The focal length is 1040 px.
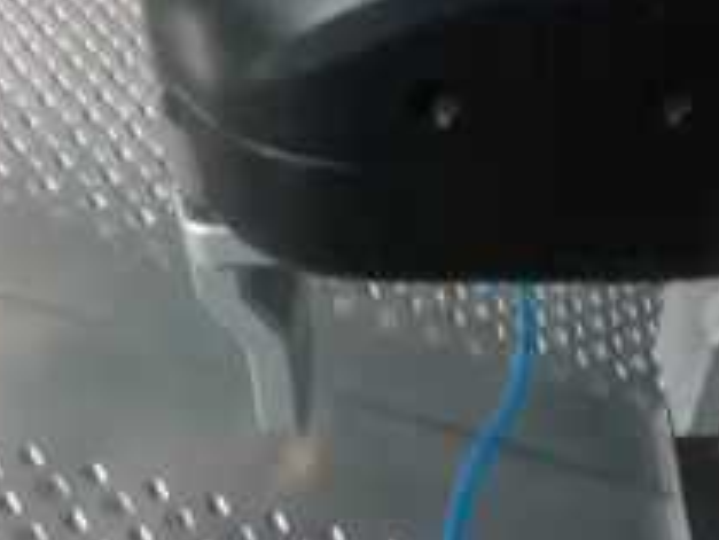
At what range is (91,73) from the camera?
20.36 inches

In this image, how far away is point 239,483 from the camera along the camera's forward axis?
34.8cm

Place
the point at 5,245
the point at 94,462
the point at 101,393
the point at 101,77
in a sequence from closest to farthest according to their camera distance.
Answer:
1. the point at 94,462
2. the point at 101,393
3. the point at 5,245
4. the point at 101,77

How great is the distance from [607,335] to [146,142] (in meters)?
0.230

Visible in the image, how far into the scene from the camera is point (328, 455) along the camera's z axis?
14.58 inches

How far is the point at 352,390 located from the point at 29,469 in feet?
0.412

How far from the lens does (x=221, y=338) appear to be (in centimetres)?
40.0

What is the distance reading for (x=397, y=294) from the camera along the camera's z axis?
458 mm

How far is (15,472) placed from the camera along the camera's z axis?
1.063 ft

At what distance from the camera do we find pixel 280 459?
36.2 cm

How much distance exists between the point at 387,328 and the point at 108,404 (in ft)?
0.416

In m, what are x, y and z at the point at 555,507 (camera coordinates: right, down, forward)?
(0.074, 0.089, 0.385)

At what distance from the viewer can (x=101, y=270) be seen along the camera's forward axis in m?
0.409

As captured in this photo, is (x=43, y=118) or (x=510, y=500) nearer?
(x=510, y=500)

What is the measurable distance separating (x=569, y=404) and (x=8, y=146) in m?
0.259

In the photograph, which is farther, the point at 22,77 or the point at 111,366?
the point at 22,77

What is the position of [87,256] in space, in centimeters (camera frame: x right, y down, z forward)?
(-10.5, -0.5, 41.4)

